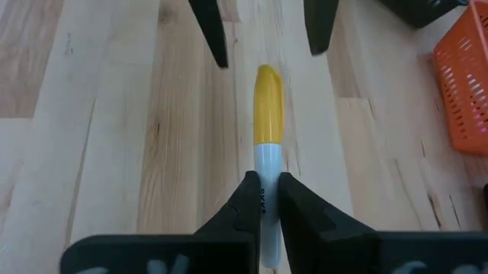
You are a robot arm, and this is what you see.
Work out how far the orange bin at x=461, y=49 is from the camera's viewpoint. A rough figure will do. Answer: The camera is separated from the orange bin at x=461, y=49 by 0.24 m.
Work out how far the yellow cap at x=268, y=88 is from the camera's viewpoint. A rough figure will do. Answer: The camera is separated from the yellow cap at x=268, y=88 by 0.11 m.
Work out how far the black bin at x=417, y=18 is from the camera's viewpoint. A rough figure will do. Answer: The camera is separated from the black bin at x=417, y=18 by 0.28 m.
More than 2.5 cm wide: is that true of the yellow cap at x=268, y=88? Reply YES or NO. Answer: NO
